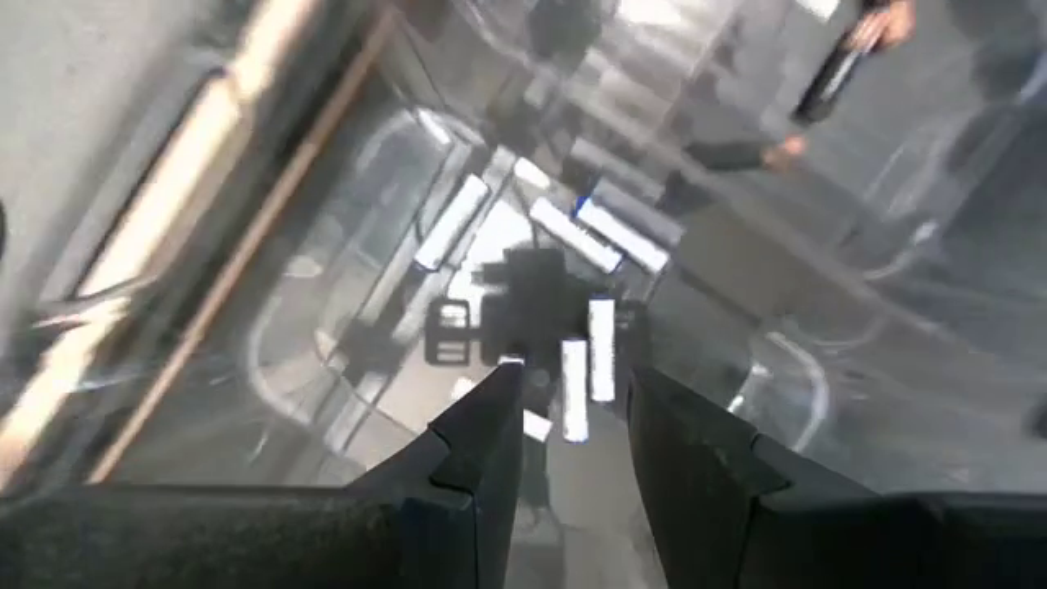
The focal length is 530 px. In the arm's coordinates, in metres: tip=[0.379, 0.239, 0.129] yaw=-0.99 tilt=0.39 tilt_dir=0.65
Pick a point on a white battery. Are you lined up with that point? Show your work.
White battery: at (573, 346)
Going straight down, the gripper lands at: (562, 358)
Error right in the picture ≈ 0.005 m
Error up in the picture ≈ 0.005 m
Picture right, in the arm's axes = (cos(yaw), sin(yaw)) = (cos(-0.99), sin(-0.99)) = (0.549, -0.836)
Picture up, in the arm's axes = (-sin(yaw), cos(yaw)) = (0.836, 0.549)
Move = error right * picture right + error up * picture up = 0.005 * (0.549, -0.836) + 0.005 * (0.836, 0.549) = (0.007, -0.001) m
Goal = tip + move = (0.379, 0.239) + (0.007, -0.001) = (0.386, 0.238) m
Distance to move = sqrt(0.007^2 + (-0.001)^2) = 0.007 m
Lined up (within 0.02 m)? 0.007 < 0.02, so yes
